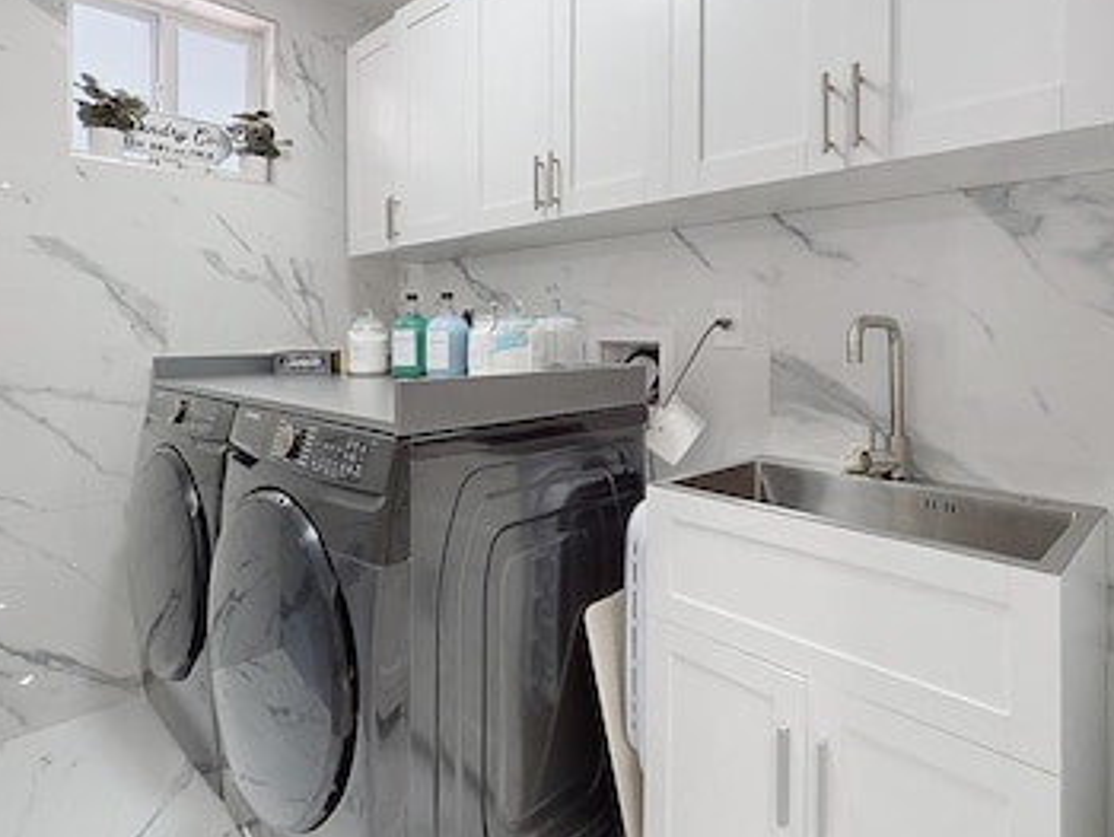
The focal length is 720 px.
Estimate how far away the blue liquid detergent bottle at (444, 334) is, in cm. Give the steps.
Edge pixels: (446, 291), (446, 378)
Physical size ≈ 24.4 cm
Apparent size = 378 - 291 = 87 px
Depth = focal length * physical size / apparent size = 720 * 24.4 / 87 = 201.9 cm
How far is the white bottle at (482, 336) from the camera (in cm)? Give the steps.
Edge pixels: (485, 307), (478, 375)
Physical size ≈ 18.4 cm
Apparent size = sqrt((485 - 478)^2 + (375 - 307)^2) = 68 px
Depth = focal length * physical size / apparent size = 720 * 18.4 / 68 = 194.8 cm
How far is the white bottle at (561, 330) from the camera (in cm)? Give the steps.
Edge pixels: (556, 300), (556, 369)
Physical size ≈ 18.9 cm
Apparent size = 369 - 300 = 69 px
Depth = focal length * physical size / apparent size = 720 * 18.9 / 69 = 197.2 cm
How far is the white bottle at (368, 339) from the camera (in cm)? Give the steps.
Edge pixels: (366, 310), (365, 376)
Physical size ≈ 20.8 cm
Apparent size = sqrt((366 - 365)^2 + (376 - 310)^2) = 66 px
Depth = focal length * physical size / apparent size = 720 * 20.8 / 66 = 226.9 cm
